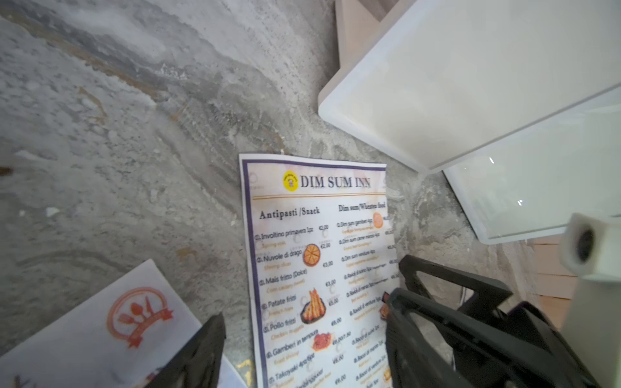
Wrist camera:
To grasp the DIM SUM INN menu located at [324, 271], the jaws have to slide right.
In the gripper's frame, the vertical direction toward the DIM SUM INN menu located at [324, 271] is down.
